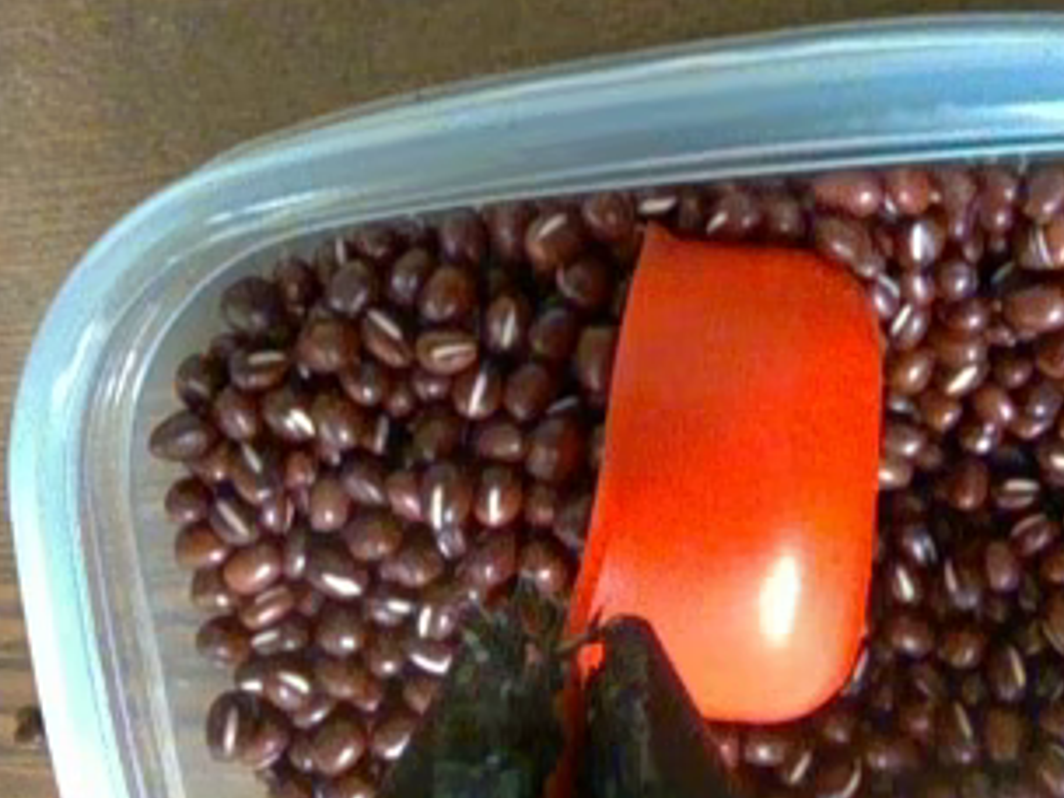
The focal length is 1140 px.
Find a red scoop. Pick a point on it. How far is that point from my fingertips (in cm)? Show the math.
Where the fingertips would meet: at (579, 670), depth ≈ 9.5 cm
Red scoop: at (740, 477), depth ≈ 11.7 cm
Forward = object depth - fingertip depth = 11.7 - 9.5 = 2.2 cm
Right of the fingertips ≈ 1.7 cm
Down from the fingertips ≈ -1.2 cm
Straight-line distance = √(forward² + right² + down²) = √(2.2² + 1.7² + (-1.2)²) = 3.0 cm
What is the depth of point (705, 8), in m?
0.18
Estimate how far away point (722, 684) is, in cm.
11.9
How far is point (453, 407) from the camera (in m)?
0.14
